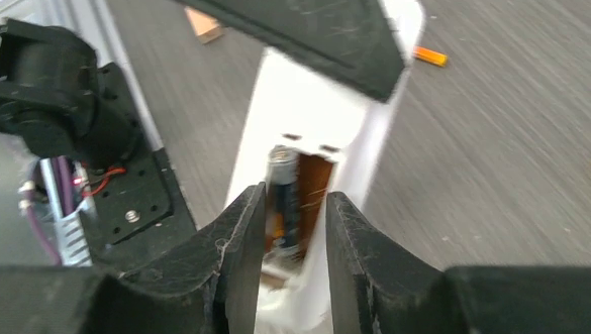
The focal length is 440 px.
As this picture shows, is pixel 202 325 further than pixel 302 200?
No

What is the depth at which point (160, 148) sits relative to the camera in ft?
1.416

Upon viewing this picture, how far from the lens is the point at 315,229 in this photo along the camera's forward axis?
0.154 metres

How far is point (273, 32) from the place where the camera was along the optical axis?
12.6 centimetres

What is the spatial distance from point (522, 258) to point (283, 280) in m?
0.230

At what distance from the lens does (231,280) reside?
82mm

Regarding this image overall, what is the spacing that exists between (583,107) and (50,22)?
0.592 metres

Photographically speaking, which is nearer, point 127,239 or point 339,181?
point 339,181

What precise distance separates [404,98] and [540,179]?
0.416 feet

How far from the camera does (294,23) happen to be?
4.97 inches

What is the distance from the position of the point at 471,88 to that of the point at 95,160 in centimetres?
33.8

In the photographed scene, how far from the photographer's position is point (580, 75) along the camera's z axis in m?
0.350

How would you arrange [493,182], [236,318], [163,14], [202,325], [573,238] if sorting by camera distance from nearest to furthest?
[202,325], [236,318], [573,238], [493,182], [163,14]

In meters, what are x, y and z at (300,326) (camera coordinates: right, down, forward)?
(0.002, 0.060, 0.166)

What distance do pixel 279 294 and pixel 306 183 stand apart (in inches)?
1.70

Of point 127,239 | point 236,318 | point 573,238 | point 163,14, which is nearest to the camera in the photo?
point 236,318

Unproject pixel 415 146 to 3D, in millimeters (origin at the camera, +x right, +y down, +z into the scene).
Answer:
(101, -17, 365)

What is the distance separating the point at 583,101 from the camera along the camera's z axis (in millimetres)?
342

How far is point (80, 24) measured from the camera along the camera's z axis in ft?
1.731

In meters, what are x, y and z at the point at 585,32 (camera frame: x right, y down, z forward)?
(0.248, -0.115, 0.361)

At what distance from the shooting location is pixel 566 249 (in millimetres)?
309

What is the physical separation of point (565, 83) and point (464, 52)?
0.085m

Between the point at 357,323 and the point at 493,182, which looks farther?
the point at 493,182
